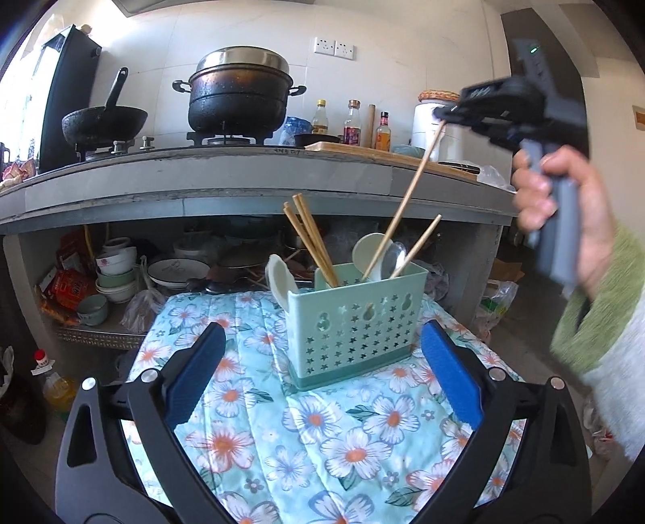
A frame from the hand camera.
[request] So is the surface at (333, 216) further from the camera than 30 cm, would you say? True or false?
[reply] True.
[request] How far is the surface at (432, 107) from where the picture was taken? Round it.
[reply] Looks like 76 cm.
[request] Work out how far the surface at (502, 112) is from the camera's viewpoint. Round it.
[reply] That's 15 cm.
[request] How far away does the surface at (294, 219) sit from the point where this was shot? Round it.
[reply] I'd estimate 29 cm.
